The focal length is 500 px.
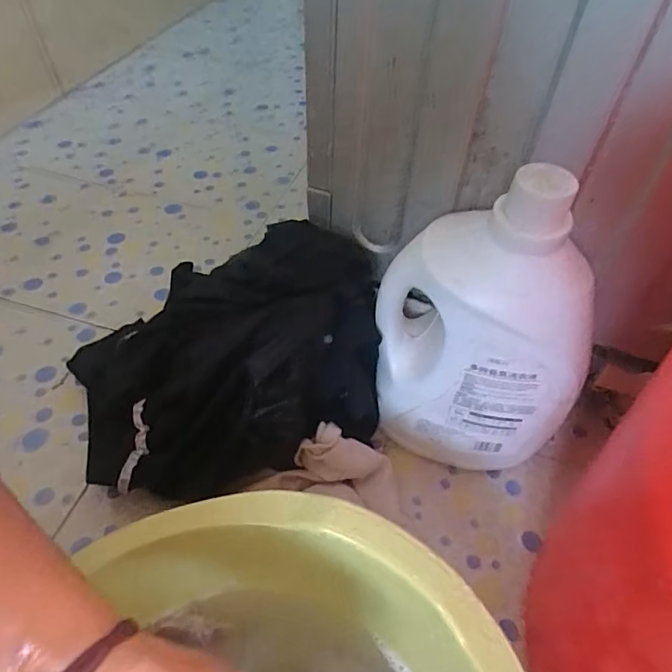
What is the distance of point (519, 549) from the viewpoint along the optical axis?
1.687 feet

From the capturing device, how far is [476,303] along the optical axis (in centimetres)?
39.2

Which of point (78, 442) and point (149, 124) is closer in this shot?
point (78, 442)

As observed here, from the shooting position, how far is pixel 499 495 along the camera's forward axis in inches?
21.89

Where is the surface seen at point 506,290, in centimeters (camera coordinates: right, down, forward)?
(13.2, -3.5, 38.3)

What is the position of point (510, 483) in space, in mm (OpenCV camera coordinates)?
(199, 168, 567)

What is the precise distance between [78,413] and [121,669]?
0.436 m

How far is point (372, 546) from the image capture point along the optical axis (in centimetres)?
34.9

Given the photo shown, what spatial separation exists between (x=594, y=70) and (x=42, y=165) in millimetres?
965

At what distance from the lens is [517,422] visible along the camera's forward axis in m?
0.483

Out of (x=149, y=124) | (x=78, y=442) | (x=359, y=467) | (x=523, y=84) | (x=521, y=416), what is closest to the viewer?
(x=523, y=84)

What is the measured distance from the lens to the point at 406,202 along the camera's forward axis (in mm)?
506

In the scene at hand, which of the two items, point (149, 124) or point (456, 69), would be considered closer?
point (456, 69)

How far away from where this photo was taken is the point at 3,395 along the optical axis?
616mm

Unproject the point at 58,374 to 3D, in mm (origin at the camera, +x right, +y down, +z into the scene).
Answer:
(-360, 50, 644)

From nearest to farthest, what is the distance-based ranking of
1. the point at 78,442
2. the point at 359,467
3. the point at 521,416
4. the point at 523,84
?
the point at 523,84
the point at 521,416
the point at 359,467
the point at 78,442

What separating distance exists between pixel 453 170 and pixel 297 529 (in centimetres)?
34.4

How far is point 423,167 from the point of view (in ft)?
1.579

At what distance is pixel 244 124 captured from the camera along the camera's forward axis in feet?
3.602

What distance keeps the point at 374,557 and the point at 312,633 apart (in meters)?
0.119

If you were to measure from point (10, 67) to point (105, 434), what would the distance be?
109.3 cm

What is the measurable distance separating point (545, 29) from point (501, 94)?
0.055 metres
